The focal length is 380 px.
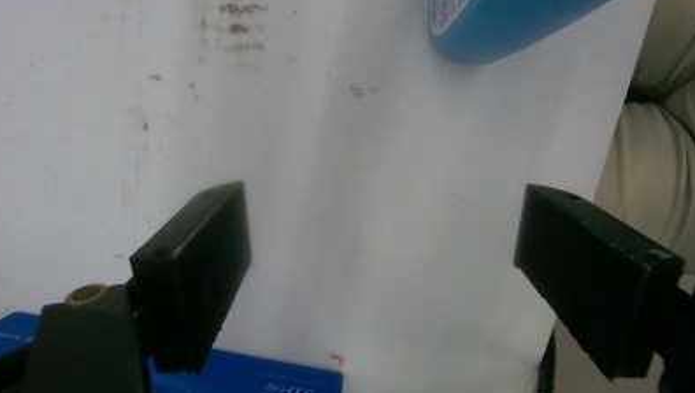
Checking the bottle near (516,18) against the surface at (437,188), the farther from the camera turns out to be the surface at (437,188).
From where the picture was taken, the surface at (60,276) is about 26.7 cm away.
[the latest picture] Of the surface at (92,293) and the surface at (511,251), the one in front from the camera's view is the surface at (92,293).
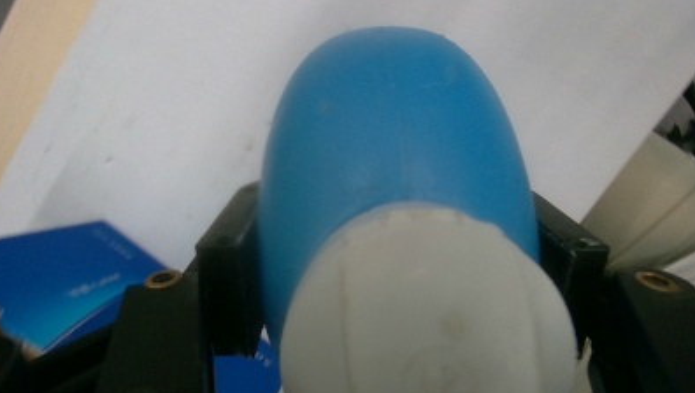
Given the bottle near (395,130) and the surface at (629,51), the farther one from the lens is the surface at (629,51).
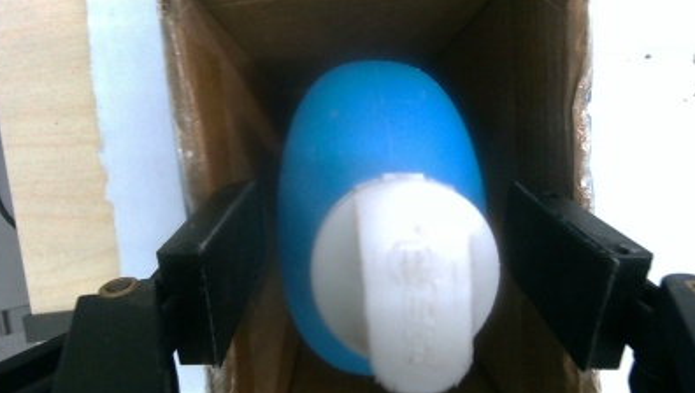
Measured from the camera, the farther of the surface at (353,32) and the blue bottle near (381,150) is the surface at (353,32).
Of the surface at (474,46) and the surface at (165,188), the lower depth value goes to the surface at (474,46).
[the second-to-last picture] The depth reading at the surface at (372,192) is 7.2 cm.
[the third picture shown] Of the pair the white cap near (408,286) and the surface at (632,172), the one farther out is the surface at (632,172).
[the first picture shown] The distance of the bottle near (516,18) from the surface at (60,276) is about 31.9 cm.
